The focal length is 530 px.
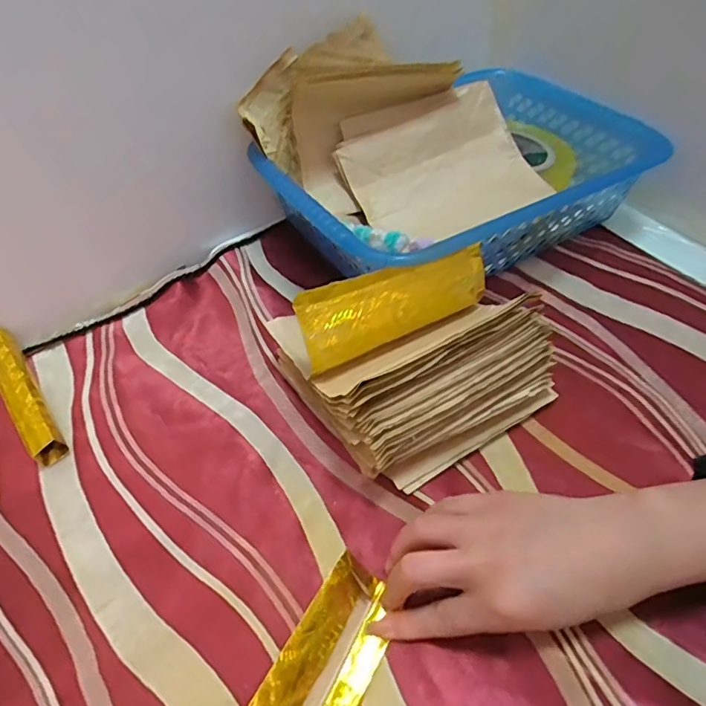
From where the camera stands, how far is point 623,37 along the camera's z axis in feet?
1.255

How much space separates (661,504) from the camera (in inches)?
11.11

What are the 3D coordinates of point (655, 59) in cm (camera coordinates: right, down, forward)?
(20.4, -19.9, 35.9)

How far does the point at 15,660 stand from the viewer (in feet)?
1.013

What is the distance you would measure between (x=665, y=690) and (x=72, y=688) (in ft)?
1.040

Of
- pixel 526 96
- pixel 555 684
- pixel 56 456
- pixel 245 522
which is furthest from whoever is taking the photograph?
pixel 526 96

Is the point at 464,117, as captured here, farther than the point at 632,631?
Yes

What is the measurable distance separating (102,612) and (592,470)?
0.323 meters

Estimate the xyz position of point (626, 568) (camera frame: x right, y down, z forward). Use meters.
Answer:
(0.137, 0.108, 0.266)

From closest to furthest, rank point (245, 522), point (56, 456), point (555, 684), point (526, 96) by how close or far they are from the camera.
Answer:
point (555, 684) → point (245, 522) → point (56, 456) → point (526, 96)

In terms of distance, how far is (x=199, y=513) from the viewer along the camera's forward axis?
1.169 ft

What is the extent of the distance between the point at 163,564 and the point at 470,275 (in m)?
0.290

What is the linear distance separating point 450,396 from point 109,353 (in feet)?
0.979

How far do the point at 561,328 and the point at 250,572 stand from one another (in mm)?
301

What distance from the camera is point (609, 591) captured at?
0.264 metres

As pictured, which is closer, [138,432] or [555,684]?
[555,684]

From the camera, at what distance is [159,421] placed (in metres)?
0.410

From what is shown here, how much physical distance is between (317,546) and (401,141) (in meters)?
0.337

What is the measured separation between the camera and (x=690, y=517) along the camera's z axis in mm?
273

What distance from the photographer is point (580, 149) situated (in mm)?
516

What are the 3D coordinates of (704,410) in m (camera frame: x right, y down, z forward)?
(0.248, 0.041, 0.375)

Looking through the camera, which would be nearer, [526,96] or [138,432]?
[138,432]

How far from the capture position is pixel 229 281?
0.500m
